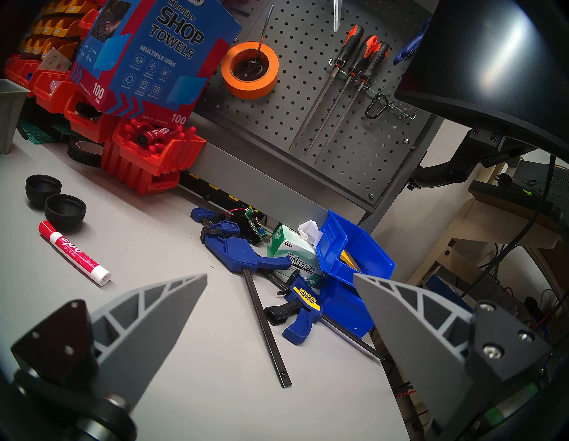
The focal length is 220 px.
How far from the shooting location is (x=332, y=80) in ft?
1.454

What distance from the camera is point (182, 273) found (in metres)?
0.308

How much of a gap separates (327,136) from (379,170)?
0.491ft

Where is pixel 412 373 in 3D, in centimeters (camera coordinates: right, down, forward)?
(4.6, 5.3, 6.4)

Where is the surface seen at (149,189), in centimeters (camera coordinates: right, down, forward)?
(-27.2, -6.0, 42.7)

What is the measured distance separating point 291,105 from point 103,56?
1.200ft

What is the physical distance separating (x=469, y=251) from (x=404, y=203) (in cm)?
27.3

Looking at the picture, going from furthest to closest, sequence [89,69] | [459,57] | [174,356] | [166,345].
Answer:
[89,69]
[459,57]
[174,356]
[166,345]

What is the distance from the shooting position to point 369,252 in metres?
0.431

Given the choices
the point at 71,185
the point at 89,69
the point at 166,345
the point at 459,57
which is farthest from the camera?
the point at 71,185

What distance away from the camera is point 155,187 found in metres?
0.436

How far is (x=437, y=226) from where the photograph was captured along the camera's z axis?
655 mm

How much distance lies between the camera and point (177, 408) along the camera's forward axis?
0.502 ft

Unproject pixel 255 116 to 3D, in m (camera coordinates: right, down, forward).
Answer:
(-0.058, -0.233, 0.479)

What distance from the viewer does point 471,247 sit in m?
0.612

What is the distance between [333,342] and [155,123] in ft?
1.623

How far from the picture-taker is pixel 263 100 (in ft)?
1.538

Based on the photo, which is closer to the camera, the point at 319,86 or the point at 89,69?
the point at 89,69

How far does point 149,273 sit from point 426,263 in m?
0.755

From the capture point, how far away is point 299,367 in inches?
10.44

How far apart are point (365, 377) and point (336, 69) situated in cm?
57.8

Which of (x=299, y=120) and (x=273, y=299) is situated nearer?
(x=273, y=299)

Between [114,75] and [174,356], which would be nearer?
[174,356]
